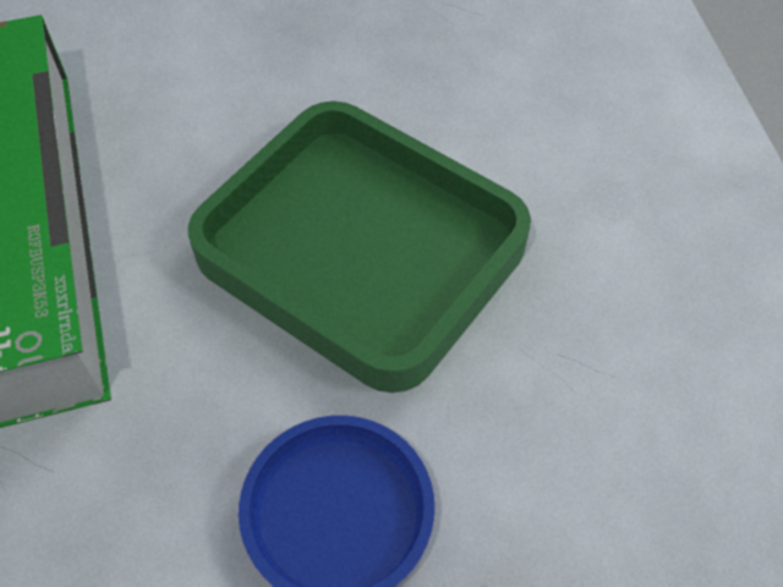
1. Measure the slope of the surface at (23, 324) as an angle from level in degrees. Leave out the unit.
0
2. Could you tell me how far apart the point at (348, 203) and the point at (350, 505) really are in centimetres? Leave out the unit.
11.0
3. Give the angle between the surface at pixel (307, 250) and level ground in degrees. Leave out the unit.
0
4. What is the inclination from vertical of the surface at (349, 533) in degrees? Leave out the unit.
90
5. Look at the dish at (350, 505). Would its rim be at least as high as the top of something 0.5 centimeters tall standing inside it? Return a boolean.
true
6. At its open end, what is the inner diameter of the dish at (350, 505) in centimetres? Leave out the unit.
4.9
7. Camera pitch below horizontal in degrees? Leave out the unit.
57
